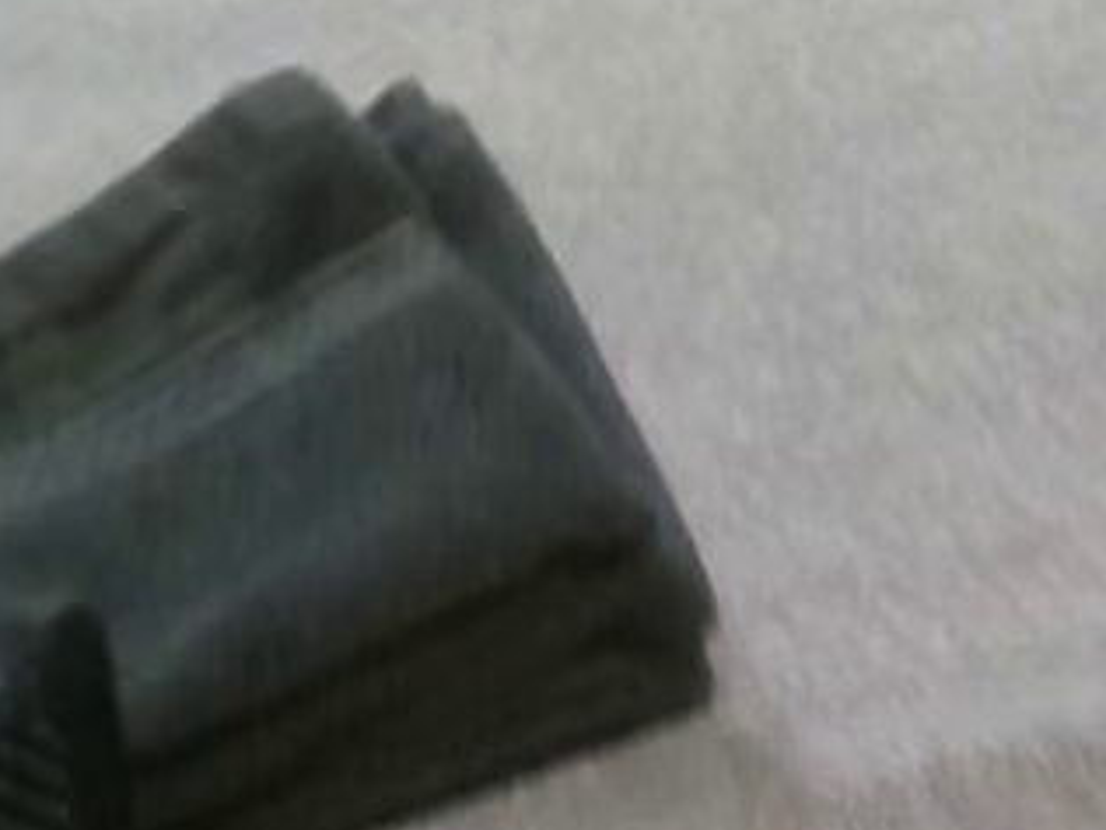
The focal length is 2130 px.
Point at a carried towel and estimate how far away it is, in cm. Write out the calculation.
Location: (285, 407)
Edge pixels: (70, 217), (356, 829)
Size in the image = √((356 - 70)² + (829 - 217)²) = 676 px
Physical size ≈ 14.5 cm
Distance = focal length × physical size / size in the image = 2130 × 14.5 / 676 = 45.7 cm
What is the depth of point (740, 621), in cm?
43.6
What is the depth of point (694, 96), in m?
0.548
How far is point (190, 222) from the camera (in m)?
0.458
